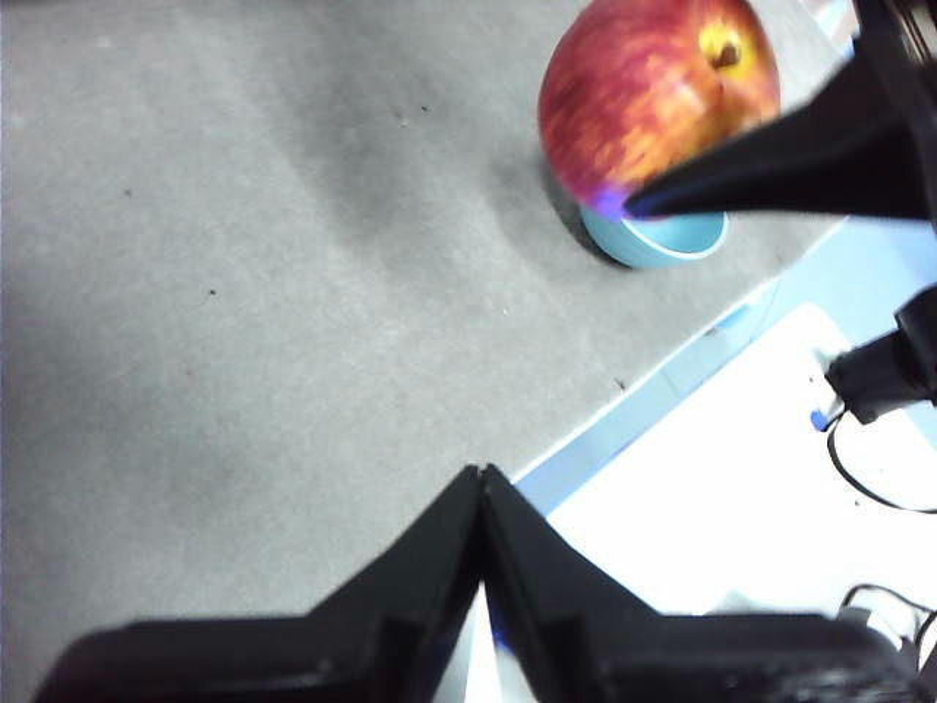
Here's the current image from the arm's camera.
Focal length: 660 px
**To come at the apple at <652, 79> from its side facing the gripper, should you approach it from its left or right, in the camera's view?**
Left.

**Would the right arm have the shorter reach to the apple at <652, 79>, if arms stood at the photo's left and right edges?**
Yes.

